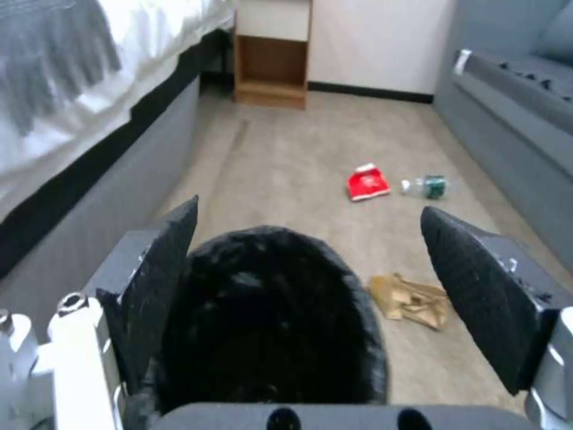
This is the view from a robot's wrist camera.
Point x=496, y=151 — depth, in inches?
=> About 46.2 in
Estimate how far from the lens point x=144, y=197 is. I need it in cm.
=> About 81.5 cm
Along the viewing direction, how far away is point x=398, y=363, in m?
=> About 0.609 m
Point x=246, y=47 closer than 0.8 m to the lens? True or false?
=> False
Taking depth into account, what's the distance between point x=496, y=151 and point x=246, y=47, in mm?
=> About 1335 mm
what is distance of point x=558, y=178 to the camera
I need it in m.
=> About 0.871 m
